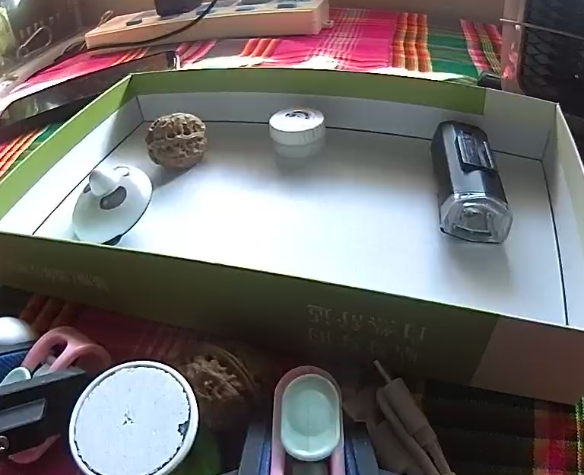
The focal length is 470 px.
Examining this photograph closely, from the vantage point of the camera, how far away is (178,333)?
156mm

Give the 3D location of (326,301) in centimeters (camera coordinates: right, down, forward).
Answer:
(0.9, 1.7, 12.2)

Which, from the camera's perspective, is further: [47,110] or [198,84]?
[47,110]

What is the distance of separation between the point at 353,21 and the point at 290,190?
0.317 m

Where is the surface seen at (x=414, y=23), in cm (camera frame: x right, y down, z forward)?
(12.1, -22.3, 43.4)

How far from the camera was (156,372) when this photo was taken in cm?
10.8

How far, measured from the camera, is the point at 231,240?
0.189 meters

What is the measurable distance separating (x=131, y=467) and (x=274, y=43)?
372 mm

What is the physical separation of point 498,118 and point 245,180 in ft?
0.421

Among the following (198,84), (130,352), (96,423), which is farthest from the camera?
(198,84)

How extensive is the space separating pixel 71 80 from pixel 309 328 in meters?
0.350

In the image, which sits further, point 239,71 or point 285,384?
point 239,71

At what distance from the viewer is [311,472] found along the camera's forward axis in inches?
3.82

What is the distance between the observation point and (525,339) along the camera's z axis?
10.8 cm

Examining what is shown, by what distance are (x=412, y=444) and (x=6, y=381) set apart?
0.398 feet

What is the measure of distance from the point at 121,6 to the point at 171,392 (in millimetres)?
655

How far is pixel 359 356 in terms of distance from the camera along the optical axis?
0.134m

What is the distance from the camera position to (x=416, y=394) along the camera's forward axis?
131 millimetres

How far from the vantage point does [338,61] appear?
0.342 meters

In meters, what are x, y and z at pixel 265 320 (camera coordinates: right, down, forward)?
(-0.008, 0.024, 0.137)

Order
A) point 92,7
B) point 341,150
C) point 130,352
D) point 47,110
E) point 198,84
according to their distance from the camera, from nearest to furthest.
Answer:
point 130,352
point 341,150
point 198,84
point 47,110
point 92,7

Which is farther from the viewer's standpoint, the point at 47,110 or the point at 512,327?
the point at 47,110

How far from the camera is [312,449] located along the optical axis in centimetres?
9.9
